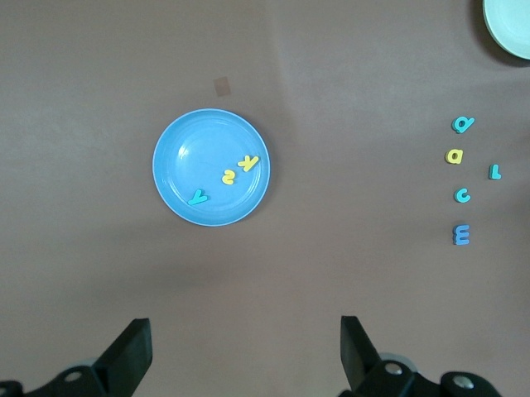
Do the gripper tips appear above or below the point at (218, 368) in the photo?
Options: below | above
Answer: above
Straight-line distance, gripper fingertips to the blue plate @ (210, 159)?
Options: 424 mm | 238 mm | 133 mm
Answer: 424 mm
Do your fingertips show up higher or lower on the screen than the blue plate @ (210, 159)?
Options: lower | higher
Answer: lower
